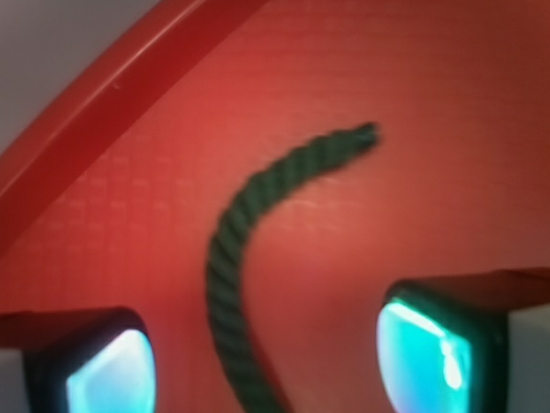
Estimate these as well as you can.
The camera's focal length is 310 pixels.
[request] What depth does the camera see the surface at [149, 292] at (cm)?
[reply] 10.6
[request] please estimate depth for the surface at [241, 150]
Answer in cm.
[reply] 10.9
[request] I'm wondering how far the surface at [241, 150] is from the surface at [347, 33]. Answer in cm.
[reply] 5.7
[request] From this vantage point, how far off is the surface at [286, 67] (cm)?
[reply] 11.1
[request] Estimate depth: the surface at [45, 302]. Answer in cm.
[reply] 10.5
